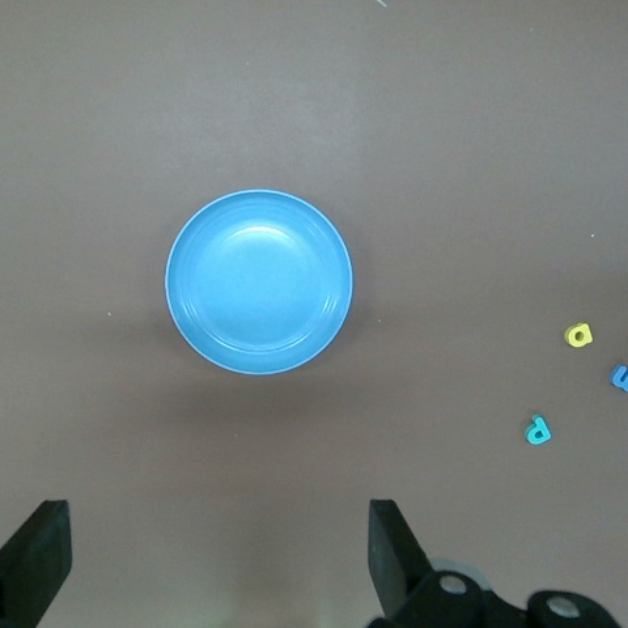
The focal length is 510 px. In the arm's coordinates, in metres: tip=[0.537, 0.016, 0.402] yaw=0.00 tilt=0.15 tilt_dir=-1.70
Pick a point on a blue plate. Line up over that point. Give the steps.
Blue plate: pixel (258, 281)
Going straight down, the gripper lands at: (250, 289)
Error right in the image ≈ 0.009 m
Error up in the image ≈ 0.008 m
Image right, in the arm's axes = (cos(yaw), sin(yaw)) = (cos(0.00), sin(0.00)) = (1.000, 0.000)
Image up, in the arm's axes = (-sin(yaw), cos(yaw)) = (0.000, 1.000)
Move = error right × image right + error up × image up = 0.009 × (1.000, 0.000) + 0.008 × (0.000, 1.000) = (0.009, 0.008) m
Goal = tip + move = (0.537, 0.016) + (0.009, 0.008) = (0.546, 0.024) m
Distance to move = √(0.009² + 0.008²) = 0.012 m
Lined up already (within 0.02 m)? 0.012 < 0.02, so yes
